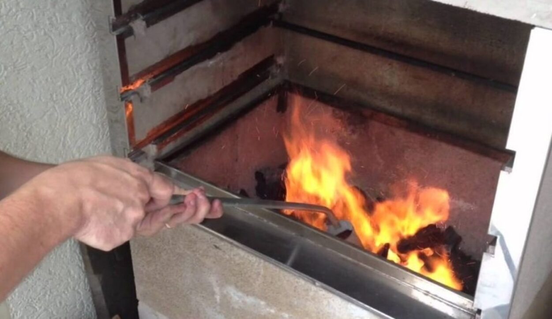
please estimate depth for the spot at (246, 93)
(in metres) 1.75 m.
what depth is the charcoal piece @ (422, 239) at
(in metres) 1.67 m.
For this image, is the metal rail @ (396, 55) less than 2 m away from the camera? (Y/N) Y.
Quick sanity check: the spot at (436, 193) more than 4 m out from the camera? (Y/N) N.
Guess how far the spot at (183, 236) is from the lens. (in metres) 1.54 m.
